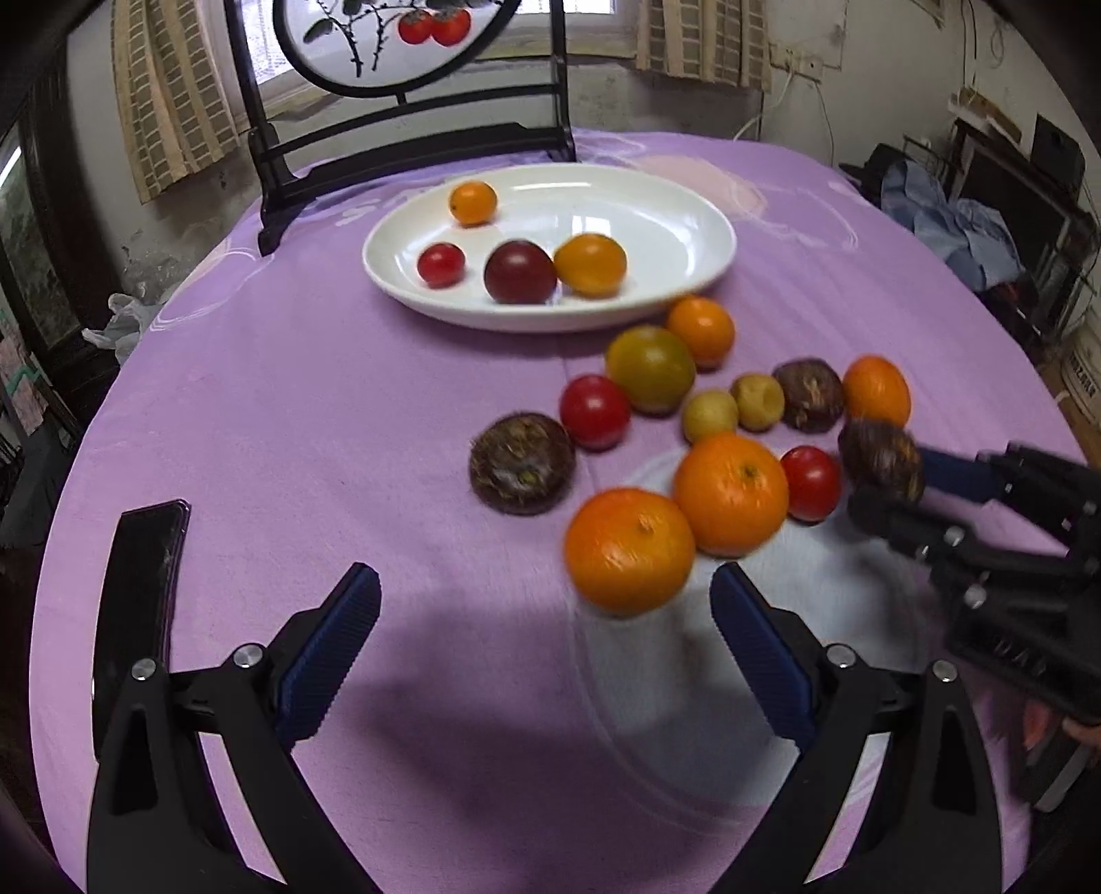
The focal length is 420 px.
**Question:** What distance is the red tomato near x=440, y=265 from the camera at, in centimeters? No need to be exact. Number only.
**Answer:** 23

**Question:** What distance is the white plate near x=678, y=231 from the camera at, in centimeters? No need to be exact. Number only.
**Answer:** 28

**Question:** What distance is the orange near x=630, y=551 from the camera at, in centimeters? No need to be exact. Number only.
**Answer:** 12

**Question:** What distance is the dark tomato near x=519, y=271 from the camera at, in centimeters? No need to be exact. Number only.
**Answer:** 20

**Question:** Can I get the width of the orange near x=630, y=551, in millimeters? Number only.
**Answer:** 42

